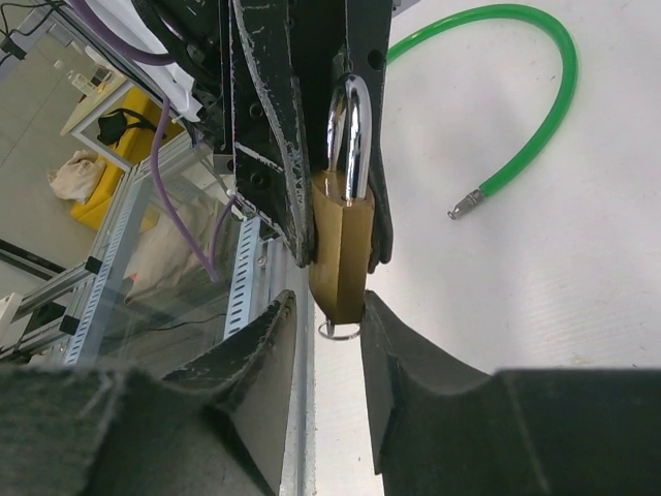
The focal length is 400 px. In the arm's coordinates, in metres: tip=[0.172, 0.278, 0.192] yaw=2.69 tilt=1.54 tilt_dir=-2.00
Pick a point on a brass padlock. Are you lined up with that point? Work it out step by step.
Brass padlock: at (340, 243)
Where the gripper would land if lowered straight down: (328, 298)
Gap right in the picture ≈ 0.025 m
Gap up in the picture ≈ -0.007 m (as if seen from straight overhead; perspective puts the point's pixel above the landing spot)
Picture right, in the arm's axes = (cos(yaw), sin(yaw)) = (cos(2.69), sin(2.69)) = (-0.900, 0.436)
Picture up, in the arm's axes = (-sin(yaw), cos(yaw)) = (-0.436, -0.900)
Move = gap right × picture right + gap up × picture up = 0.025 × (-0.900, 0.436) + (-0.007) × (-0.436, -0.900) = (-0.019, 0.017) m
Goal = tip + move = (0.172, 0.278) + (-0.019, 0.017) = (0.153, 0.295) m
Distance to move = √((-0.019)² + 0.017²) = 0.025 m
Lined up (within 0.02 m)? 0.025 ≥ 0.02, so no
